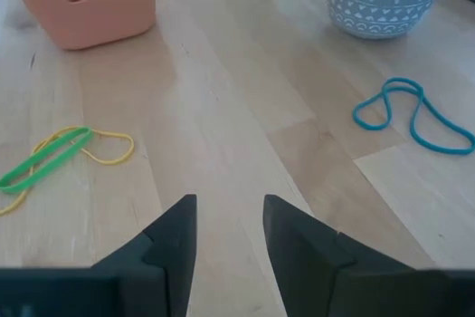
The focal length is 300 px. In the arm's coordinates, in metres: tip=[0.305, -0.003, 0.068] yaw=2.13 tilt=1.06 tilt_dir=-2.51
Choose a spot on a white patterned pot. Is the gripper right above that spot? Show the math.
White patterned pot: at (370, 18)
Spot straight below the gripper: (241, 283)
Offset right in the image ≈ 0.134 m
Offset up in the image ≈ 0.218 m
Image right, in the arm's axes = (cos(yaw), sin(yaw)) = (cos(2.13), sin(2.13)) = (-0.531, 0.848)
Image up, in the arm's axes = (-sin(yaw), cos(yaw)) = (-0.848, -0.531)
Move = offset right × image right + offset up × image up = 0.134 × (-0.531, 0.848) + 0.218 × (-0.848, -0.531) = (-0.256, -0.002) m
Target = tip + move = (0.305, -0.003) + (-0.256, -0.002) = (0.049, -0.005) m
Distance to move = √((-0.256)² + (-0.002)²) = 0.256 m
Lined up (within 0.02 m)? 0.256 ≥ 0.02, so no
